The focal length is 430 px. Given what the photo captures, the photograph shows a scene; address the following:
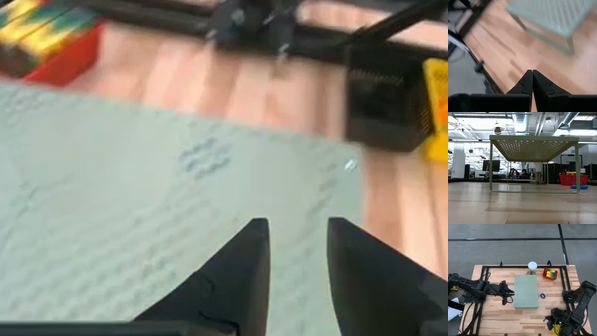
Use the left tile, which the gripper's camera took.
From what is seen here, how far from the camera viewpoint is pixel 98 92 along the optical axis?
560 millimetres

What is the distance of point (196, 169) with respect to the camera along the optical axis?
1.031 feet

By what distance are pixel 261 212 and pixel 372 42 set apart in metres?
0.416

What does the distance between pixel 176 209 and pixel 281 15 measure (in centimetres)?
43.7

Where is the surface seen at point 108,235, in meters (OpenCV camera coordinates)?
(-0.072, 0.043, 0.277)

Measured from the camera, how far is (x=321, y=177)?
0.316 meters

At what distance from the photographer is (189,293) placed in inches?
2.69

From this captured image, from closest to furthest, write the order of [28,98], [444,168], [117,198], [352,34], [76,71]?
[117,198] < [28,98] < [444,168] < [76,71] < [352,34]

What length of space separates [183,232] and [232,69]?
0.382m

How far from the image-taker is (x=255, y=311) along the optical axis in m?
0.073

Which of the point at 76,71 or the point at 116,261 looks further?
the point at 76,71

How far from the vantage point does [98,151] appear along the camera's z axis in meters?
0.320

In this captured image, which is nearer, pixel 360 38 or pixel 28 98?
pixel 28 98

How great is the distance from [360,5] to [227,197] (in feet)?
7.884

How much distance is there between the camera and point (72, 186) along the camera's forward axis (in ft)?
0.982

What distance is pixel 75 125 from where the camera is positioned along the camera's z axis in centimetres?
33.5

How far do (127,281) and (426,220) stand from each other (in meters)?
0.353

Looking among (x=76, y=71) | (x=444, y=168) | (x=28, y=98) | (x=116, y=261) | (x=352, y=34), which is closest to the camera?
(x=116, y=261)

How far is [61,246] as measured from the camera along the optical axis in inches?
10.66

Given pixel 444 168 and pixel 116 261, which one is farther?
pixel 444 168

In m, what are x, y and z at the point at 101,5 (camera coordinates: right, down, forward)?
(-0.186, -0.250, 0.668)

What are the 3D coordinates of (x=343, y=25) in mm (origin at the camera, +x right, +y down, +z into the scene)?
(205, -244, 707)
